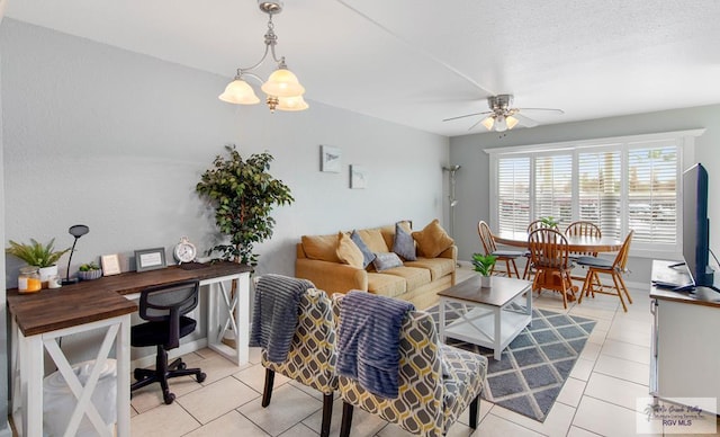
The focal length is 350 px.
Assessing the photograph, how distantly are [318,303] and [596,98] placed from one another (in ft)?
13.6

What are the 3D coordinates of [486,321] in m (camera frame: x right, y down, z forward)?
(1.27, 1.03, 3.50)

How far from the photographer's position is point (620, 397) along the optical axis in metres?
2.40

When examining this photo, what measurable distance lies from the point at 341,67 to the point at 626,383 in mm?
3351

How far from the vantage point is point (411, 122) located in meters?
5.46

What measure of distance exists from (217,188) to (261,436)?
200 cm

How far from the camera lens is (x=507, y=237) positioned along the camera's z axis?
5.24 m

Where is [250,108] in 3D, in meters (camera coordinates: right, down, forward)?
(-1.10, -1.10, 3.49)

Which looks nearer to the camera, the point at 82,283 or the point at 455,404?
the point at 455,404

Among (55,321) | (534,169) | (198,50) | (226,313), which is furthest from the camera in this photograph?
(534,169)

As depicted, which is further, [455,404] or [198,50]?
[198,50]

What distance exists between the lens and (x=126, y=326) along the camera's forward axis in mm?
1897

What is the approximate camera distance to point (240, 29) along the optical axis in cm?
240

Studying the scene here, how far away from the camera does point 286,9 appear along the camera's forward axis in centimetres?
212

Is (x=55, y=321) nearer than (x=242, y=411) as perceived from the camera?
Yes

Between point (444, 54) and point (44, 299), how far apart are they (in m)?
3.17

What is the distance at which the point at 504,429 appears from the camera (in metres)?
2.09

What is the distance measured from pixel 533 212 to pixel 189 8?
223 inches

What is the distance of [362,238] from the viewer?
4.60m

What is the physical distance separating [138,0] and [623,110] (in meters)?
5.59

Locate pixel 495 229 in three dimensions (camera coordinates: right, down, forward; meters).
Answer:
(2.47, 0.19, 6.35)

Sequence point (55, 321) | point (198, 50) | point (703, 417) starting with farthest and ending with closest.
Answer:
point (198, 50) → point (703, 417) → point (55, 321)

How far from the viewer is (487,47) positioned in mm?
2660
